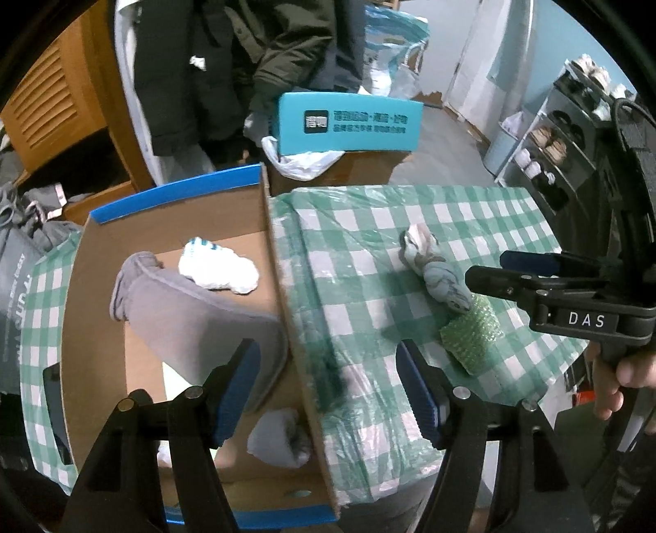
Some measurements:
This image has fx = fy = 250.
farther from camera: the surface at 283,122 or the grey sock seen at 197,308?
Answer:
the surface at 283,122
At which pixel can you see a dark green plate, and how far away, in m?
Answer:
not visible
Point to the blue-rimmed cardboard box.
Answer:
247,210
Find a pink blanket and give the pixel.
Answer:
not visible
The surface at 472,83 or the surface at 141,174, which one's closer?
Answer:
the surface at 141,174
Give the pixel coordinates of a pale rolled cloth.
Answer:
435,269
